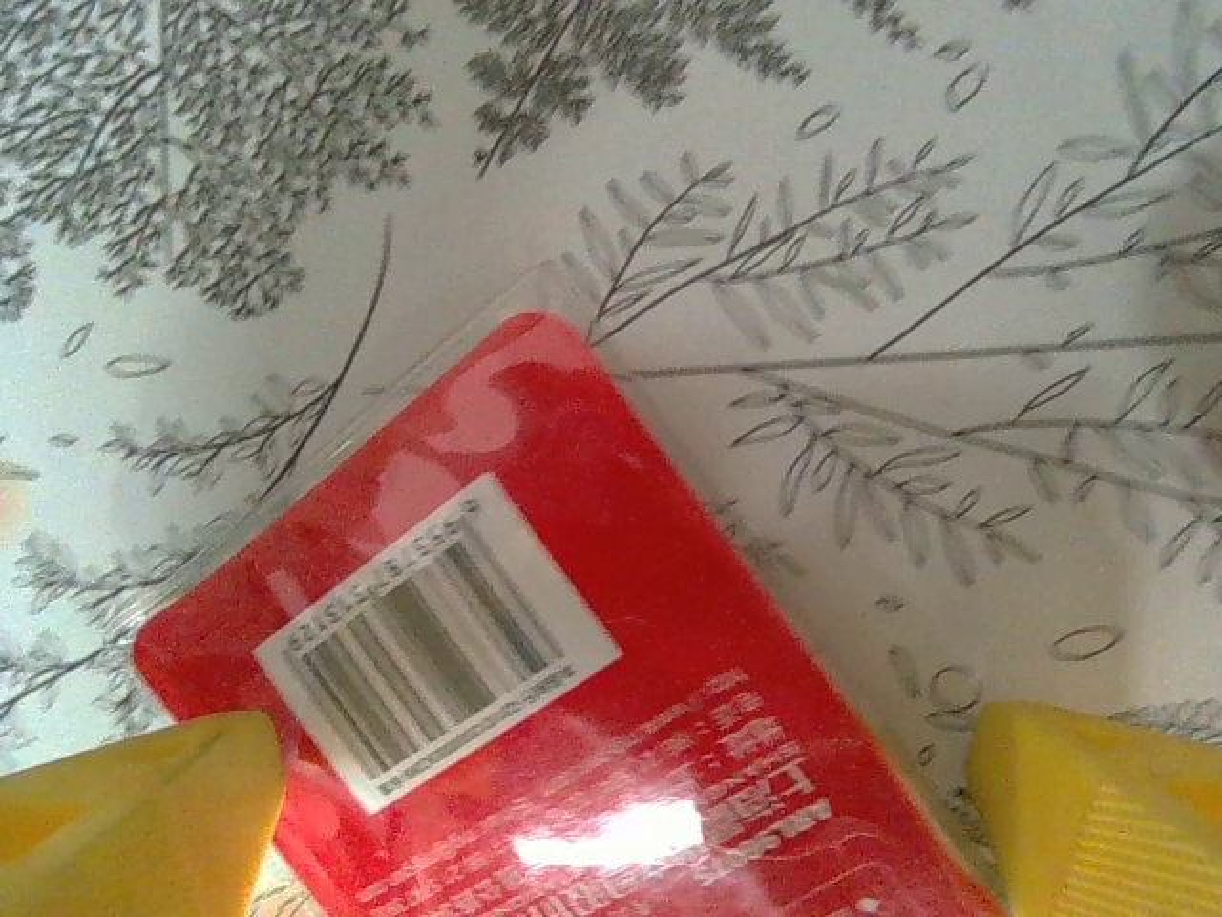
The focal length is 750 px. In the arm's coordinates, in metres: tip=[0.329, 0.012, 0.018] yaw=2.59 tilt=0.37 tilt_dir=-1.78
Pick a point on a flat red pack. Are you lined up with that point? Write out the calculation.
Flat red pack: pixel (650, 631)
Going straight down, the gripper lands at: (626, 742)
Error right in the image ≈ 0.004 m
Error up in the image ≈ 0.017 m
Image right, in the arm's axes = (cos(yaw), sin(yaw)) = (cos(2.59), sin(2.59)) = (-0.852, 0.524)
Image up, in the arm's axes = (-sin(yaw), cos(yaw)) = (-0.524, -0.852)
Move = error right × image right + error up × image up = 0.004 × (-0.852, 0.524) + 0.017 × (-0.524, -0.852) = (-0.012, -0.012) m
Goal = tip + move = (0.329, 0.012) + (-0.012, -0.012) = (0.317, 0.000) m
Length of the move = √((-0.012)² + (-0.012)²) = 0.017 m
Lined up (within 0.02 m)? 0.017 < 0.02, so yes
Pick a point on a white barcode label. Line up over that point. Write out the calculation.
White barcode label: pixel (440, 640)
Going straight down, the gripper lands at: (626, 742)
Error right in the image ≈ -0.022 m
Error up in the image ≈ 0.013 m
Image right, in the arm's axes = (cos(yaw), sin(yaw)) = (cos(2.59), sin(2.59)) = (-0.852, 0.524)
Image up, in the arm's axes = (-sin(yaw), cos(yaw)) = (-0.524, -0.852)
Move = error right × image right + error up × image up = -0.022 × (-0.852, 0.524) + 0.013 × (-0.524, -0.852) = (0.012, -0.023) m
Goal = tip + move = (0.329, 0.012) + (0.012, -0.023) = (0.341, -0.011) m
Length of the move = √(0.012² + (-0.023)²) = 0.026 m
Lined up before the move (within 0.02 m)? 0.026 ≥ 0.02, so no
